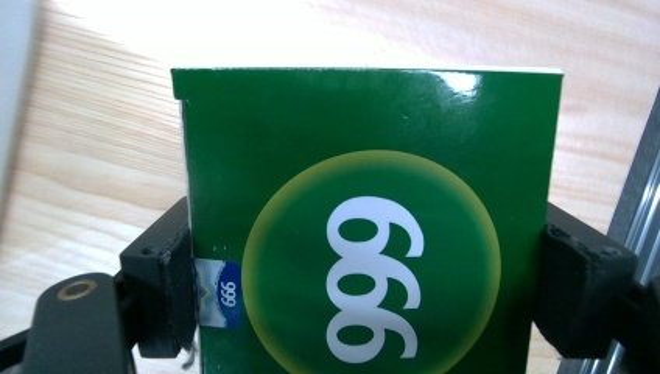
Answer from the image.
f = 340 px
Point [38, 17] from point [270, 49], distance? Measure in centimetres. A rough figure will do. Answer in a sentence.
The actual distance between point [38, 17] and point [270, 49] is close to 12 centimetres.
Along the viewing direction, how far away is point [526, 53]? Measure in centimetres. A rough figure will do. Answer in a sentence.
The estimated depth of point [526, 53] from the camera is 18 centimetres.
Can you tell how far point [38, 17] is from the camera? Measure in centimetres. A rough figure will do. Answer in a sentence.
Measured from the camera, point [38, 17] is 17 centimetres away.
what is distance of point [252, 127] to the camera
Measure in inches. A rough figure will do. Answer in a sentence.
Point [252, 127] appears at a camera distance of 3 inches.
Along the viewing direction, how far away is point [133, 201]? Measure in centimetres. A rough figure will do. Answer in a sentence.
Along the camera's viewing axis, point [133, 201] is 18 centimetres out.
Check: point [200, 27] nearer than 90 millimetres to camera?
No.
